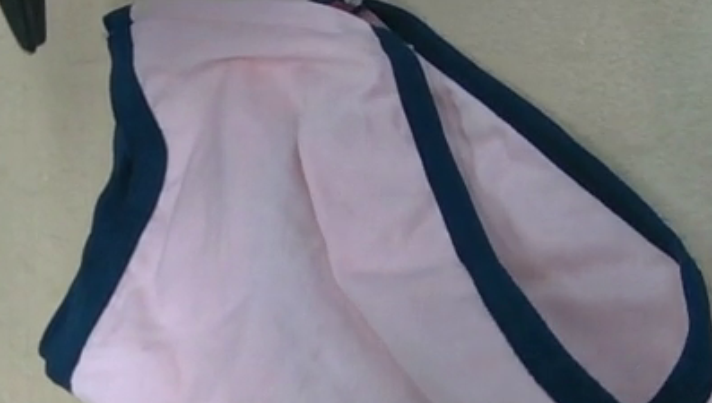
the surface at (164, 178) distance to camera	0.251 meters
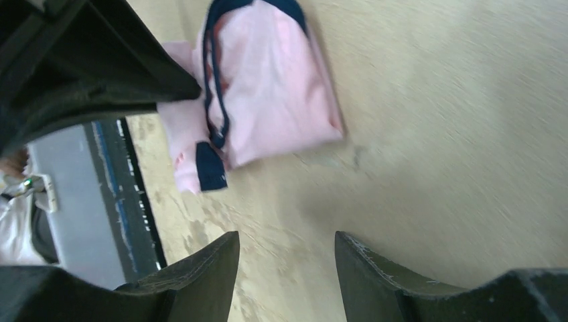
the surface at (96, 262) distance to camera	0.475 meters
